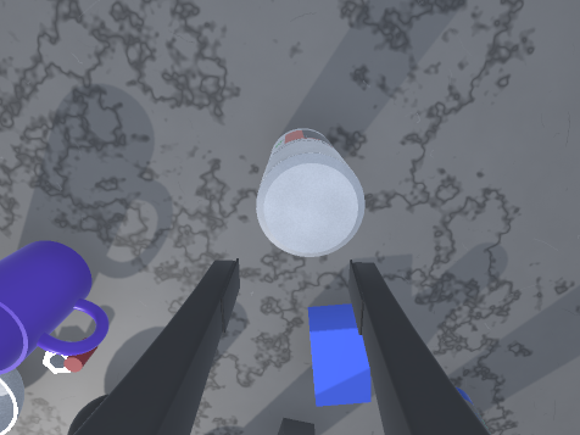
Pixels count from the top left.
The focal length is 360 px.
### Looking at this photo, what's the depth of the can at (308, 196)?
Somewhere near 17.0 centimeters.

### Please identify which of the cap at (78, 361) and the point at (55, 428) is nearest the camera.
That's the cap at (78, 361).

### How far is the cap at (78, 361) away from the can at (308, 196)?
About 29.0 centimeters.

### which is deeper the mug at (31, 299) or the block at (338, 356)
I'd go with the block.

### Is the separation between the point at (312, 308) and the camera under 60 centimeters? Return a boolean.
True

